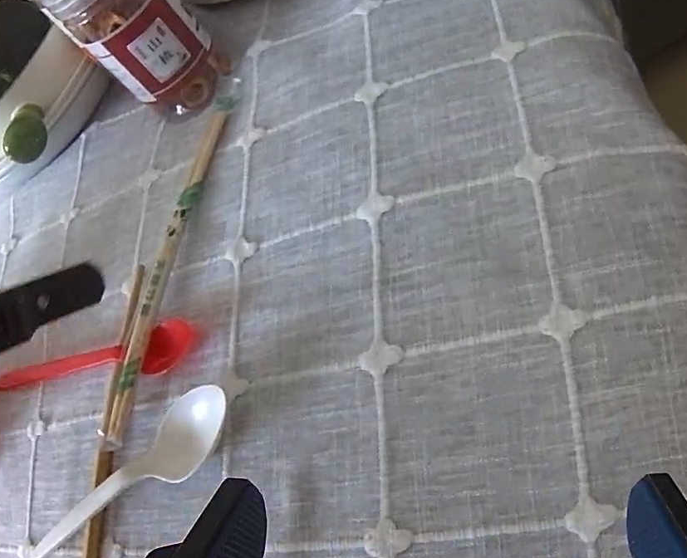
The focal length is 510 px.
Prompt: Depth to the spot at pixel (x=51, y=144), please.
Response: 15.7 inches

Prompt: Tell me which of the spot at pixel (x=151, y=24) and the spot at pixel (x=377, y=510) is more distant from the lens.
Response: the spot at pixel (x=151, y=24)

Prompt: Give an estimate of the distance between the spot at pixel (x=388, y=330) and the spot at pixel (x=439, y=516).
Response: 3.0 inches

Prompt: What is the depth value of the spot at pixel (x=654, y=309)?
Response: 7.6 inches

